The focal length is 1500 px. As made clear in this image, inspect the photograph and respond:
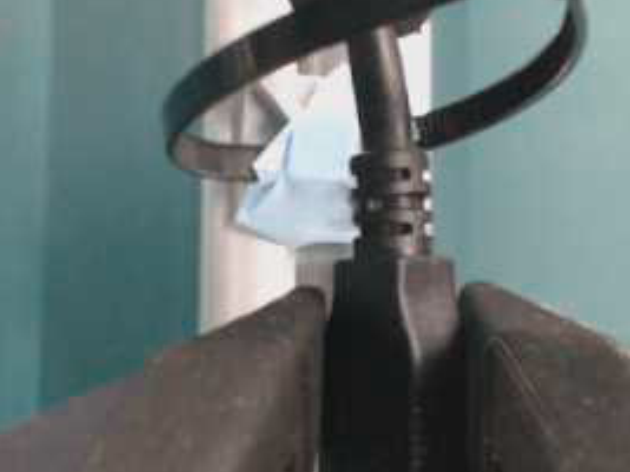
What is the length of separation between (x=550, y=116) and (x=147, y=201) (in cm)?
6.3

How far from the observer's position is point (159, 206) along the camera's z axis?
219 millimetres

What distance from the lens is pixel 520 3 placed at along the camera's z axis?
0.760 ft

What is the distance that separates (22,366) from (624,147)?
96mm

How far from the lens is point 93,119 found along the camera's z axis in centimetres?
22.0

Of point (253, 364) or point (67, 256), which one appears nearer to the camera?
point (253, 364)

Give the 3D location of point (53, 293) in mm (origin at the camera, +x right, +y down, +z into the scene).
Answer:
(-37, 8, 215)

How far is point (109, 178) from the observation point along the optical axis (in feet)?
0.717

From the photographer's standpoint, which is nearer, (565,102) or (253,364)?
(253,364)

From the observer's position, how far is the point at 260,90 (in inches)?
7.43

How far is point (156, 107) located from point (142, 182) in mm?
11

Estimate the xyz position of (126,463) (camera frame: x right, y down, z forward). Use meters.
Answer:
(-0.012, 0.014, 0.092)

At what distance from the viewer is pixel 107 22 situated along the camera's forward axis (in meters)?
0.222

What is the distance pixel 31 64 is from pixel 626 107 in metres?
0.090

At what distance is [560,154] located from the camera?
22.9 cm

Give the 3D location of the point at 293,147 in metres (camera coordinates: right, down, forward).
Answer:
(-0.003, -0.011, 0.187)

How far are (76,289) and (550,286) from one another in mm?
70

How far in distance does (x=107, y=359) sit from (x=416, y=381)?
3.01 inches

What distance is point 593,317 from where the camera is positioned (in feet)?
0.742

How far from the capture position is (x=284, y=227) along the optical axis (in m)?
0.190
